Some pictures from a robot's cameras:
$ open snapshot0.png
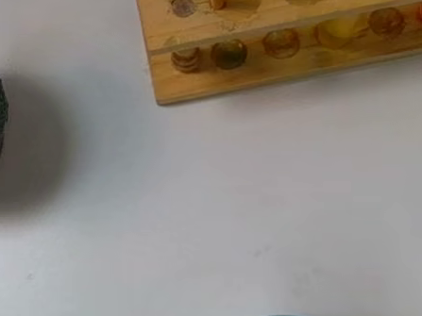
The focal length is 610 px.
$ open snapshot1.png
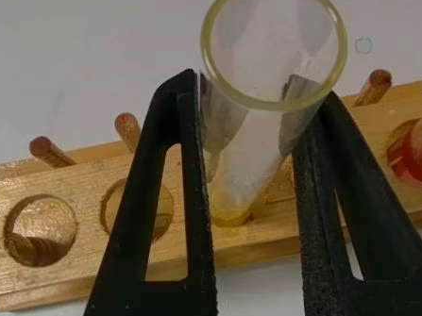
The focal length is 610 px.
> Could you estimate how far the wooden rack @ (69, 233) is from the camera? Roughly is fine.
Close to 19 centimeters.
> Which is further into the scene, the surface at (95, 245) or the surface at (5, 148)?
The surface at (5, 148), I'd say.
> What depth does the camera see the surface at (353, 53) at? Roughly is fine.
Roughly 29 centimeters.
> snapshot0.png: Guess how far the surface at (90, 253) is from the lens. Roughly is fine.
33 centimeters or so.
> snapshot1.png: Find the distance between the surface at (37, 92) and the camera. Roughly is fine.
Roughly 30 centimeters from the viewpoint.
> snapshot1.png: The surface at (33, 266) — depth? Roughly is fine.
That's 19 centimeters.
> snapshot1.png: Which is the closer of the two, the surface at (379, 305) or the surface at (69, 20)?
Closer: the surface at (379, 305)
